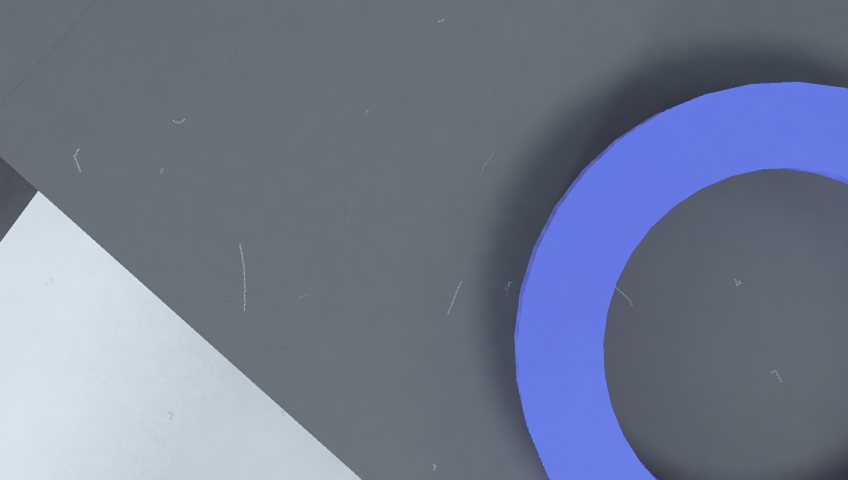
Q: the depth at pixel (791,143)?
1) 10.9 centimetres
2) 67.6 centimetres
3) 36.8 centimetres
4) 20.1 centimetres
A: 2) 67.6 centimetres
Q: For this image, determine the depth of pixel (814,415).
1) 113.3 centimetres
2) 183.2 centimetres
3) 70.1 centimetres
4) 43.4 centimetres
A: 3) 70.1 centimetres
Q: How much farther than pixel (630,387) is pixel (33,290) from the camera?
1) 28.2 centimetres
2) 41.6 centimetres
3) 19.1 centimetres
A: 1) 28.2 centimetres
